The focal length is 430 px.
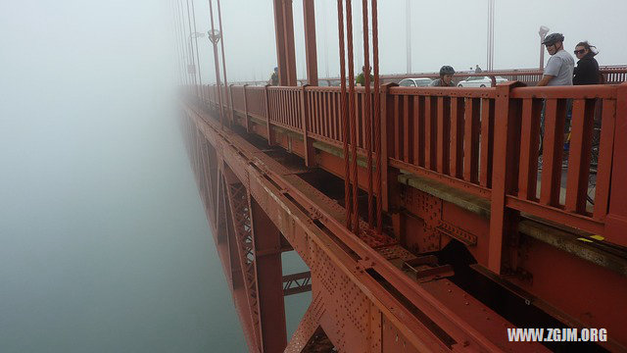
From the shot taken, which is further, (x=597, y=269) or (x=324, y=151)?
(x=324, y=151)

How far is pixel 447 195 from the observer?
2979 mm

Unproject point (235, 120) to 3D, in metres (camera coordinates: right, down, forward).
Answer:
(-2.12, -1.53, 11.66)

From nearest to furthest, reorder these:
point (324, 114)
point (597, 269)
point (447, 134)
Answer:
point (597, 269) < point (447, 134) < point (324, 114)

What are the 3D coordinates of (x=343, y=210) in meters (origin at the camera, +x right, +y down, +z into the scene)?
(0.30, 0.34, 4.32)

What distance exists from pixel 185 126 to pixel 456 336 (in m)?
31.2

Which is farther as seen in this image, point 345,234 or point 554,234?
point 345,234

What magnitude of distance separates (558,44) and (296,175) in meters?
3.47

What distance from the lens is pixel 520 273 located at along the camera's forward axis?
2.55 metres

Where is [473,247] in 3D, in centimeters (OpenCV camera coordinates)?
(108, 48, 290)

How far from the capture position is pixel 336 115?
15.1 feet

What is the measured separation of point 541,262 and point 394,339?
3.10ft

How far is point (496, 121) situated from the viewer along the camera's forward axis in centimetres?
243

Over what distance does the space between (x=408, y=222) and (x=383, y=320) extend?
143 centimetres

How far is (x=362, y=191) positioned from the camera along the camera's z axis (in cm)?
573

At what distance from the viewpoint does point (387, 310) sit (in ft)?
7.81

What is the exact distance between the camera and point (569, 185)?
2.09 m

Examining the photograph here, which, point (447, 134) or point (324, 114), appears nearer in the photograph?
point (447, 134)

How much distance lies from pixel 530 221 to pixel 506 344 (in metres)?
0.76

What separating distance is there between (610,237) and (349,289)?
61.6 inches

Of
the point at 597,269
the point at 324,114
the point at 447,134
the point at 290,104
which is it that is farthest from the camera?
the point at 290,104

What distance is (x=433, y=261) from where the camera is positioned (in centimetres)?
301

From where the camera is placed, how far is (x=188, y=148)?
3203cm
